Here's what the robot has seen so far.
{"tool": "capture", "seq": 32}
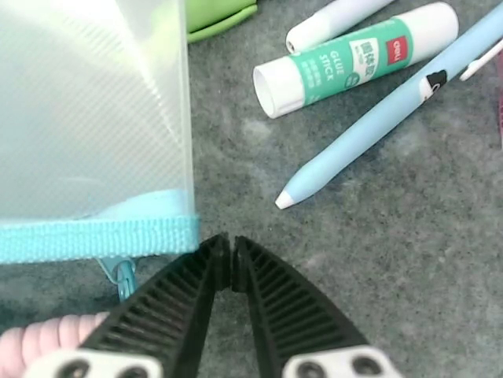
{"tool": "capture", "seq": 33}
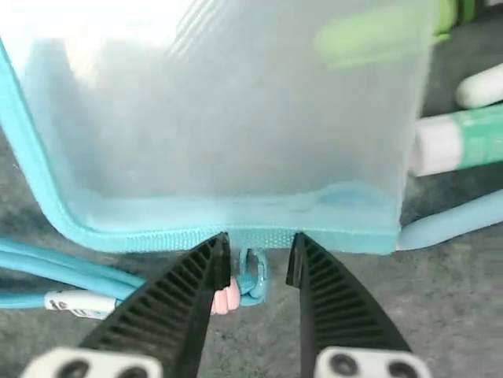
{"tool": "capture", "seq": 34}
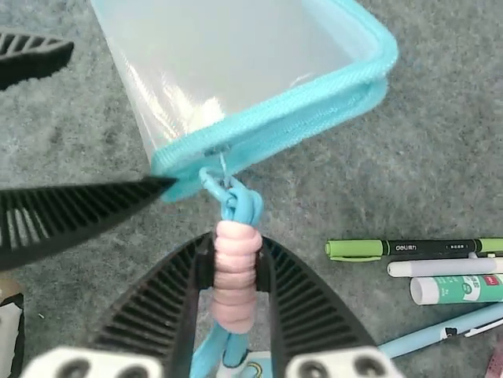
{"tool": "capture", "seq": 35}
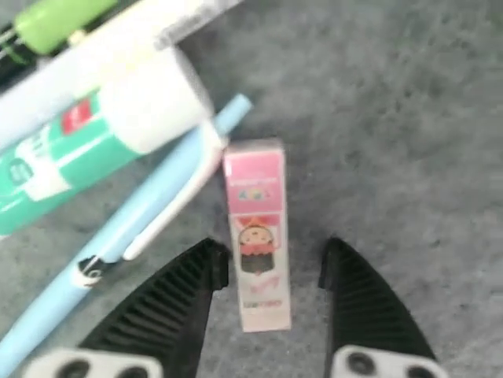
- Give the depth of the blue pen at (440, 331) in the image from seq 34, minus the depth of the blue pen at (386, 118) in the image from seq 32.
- 11.8 cm
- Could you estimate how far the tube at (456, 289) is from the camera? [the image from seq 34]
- about 26.0 cm
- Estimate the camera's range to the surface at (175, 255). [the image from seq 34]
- about 11.7 cm
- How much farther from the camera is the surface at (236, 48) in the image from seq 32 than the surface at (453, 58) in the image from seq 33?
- 2.2 cm
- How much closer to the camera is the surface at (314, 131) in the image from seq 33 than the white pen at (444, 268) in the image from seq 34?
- 13.5 cm
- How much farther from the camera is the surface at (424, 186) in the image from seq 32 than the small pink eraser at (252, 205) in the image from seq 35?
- 4.7 cm
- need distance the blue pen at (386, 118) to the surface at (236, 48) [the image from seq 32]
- about 6.8 cm
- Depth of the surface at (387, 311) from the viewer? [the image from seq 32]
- about 14.6 cm
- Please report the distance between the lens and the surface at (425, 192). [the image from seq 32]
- about 15.1 cm
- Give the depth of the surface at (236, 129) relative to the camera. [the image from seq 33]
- about 13.2 cm
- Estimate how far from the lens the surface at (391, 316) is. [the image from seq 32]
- about 14.6 cm
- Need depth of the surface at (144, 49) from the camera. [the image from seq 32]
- about 14.0 cm
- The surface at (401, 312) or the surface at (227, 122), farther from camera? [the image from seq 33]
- the surface at (401, 312)
